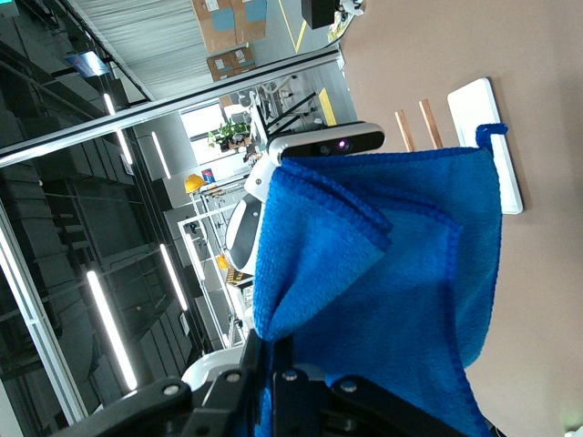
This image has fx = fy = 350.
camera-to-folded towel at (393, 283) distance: 16.4 centimeters
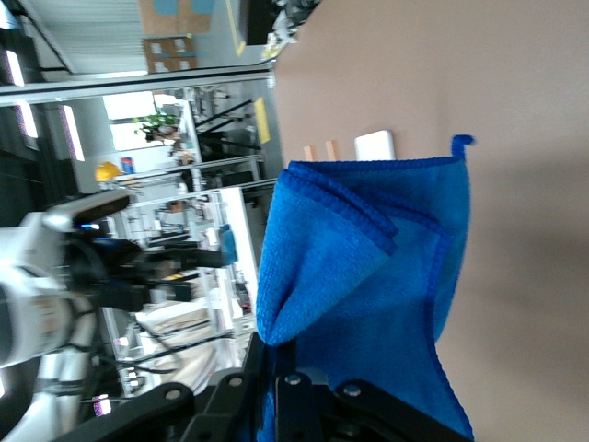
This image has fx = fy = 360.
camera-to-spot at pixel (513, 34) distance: 40.5 centimeters
